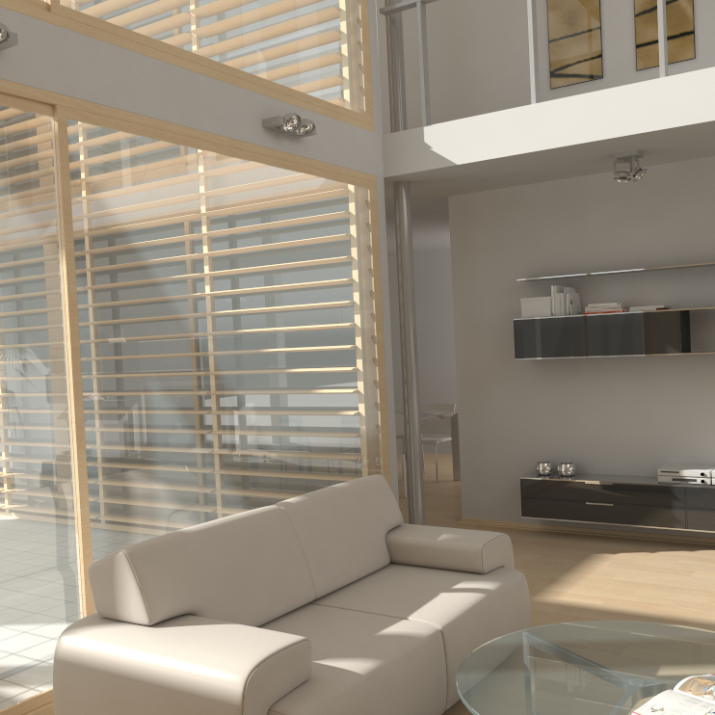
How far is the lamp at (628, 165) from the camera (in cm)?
563.7
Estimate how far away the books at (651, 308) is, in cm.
601.9
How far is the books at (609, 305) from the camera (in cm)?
618.5
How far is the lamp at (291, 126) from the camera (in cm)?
505.0
